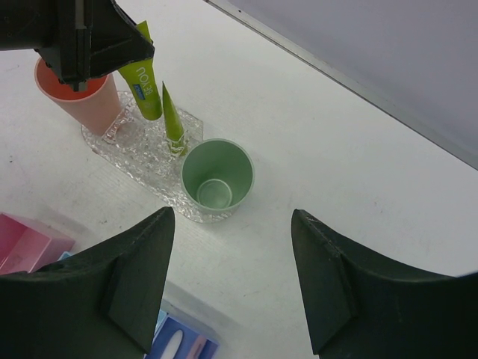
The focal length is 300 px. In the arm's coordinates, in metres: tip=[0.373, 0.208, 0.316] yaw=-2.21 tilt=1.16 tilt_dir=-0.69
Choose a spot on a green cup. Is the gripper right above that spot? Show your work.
Green cup: at (216, 180)
Going straight down, the gripper lands at: (211, 248)
Gap right in the image ≈ 0.004 m
Gap up in the image ≈ 0.105 m
Image right, in the arm's axes = (cos(yaw), sin(yaw)) = (cos(-2.21), sin(-2.21)) = (-0.597, -0.803)
Image up, in the arm's axes = (-sin(yaw), cos(yaw)) = (0.803, -0.597)
Move = gap right * image right + gap up * image up = 0.004 * (-0.597, -0.803) + 0.105 * (0.803, -0.597) = (0.082, -0.066) m
Target = tip + move = (0.373, 0.208) + (0.082, -0.066) = (0.455, 0.142) m
Length of the move = sqrt(0.082^2 + (-0.066)^2) = 0.105 m
Lined up (within 0.02 m)? 0.105 >= 0.02, so no
